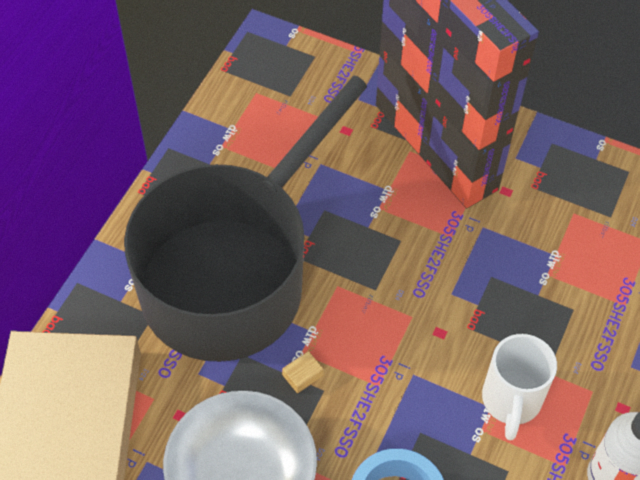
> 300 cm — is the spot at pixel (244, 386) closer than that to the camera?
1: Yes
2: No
1: Yes
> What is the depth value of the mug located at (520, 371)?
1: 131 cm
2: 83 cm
1: 131 cm
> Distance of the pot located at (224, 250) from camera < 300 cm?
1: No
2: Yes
2: Yes
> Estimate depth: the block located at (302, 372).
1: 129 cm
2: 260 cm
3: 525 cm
1: 129 cm
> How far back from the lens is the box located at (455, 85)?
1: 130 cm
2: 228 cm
1: 130 cm
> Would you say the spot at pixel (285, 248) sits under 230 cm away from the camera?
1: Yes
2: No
1: Yes
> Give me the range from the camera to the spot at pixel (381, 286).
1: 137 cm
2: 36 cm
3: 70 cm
1: 137 cm
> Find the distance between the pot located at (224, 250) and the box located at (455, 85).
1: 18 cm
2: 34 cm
2: 34 cm
